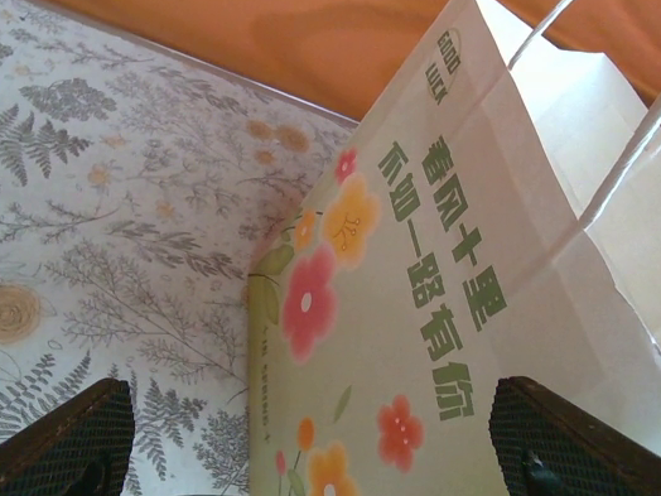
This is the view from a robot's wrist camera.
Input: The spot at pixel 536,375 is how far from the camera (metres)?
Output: 0.150 metres
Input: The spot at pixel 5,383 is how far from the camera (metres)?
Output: 0.272 metres
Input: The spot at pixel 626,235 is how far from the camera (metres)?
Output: 0.240 metres
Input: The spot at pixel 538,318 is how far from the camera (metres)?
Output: 0.153 metres
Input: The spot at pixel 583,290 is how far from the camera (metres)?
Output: 0.139 metres
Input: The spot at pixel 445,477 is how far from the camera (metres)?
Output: 0.177 metres
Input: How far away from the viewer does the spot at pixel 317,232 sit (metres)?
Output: 0.302 metres
